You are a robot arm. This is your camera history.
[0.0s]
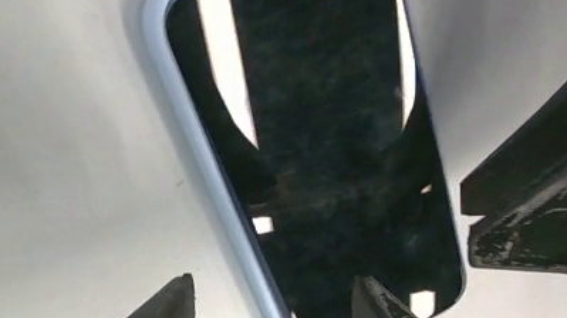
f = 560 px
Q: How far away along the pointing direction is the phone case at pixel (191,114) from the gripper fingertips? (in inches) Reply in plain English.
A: 1.7 inches more.
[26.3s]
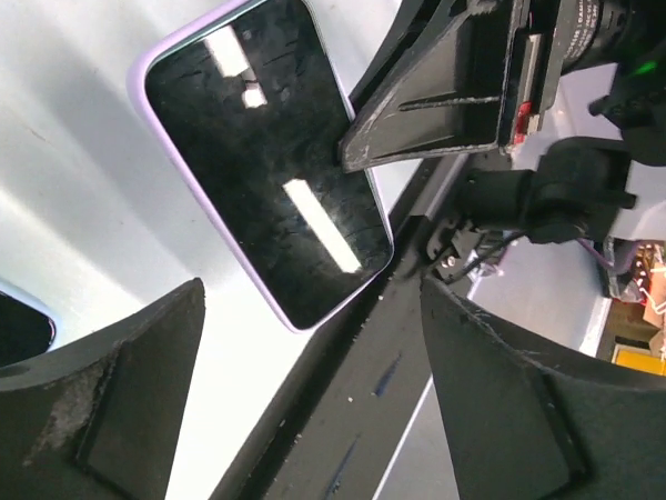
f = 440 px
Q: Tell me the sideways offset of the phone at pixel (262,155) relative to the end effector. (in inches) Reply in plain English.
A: Around 0.8 inches to the left.
